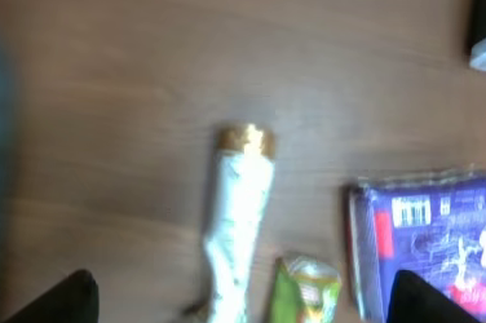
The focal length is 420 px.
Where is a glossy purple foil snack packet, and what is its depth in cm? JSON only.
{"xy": [428, 226], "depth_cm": 35.4}
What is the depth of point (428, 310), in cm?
7.3
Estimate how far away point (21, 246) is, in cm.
37.3
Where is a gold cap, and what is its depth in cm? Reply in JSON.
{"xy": [243, 137], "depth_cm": 35.1}
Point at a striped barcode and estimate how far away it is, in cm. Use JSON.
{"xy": [410, 207], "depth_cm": 35.5}
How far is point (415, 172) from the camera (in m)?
0.414
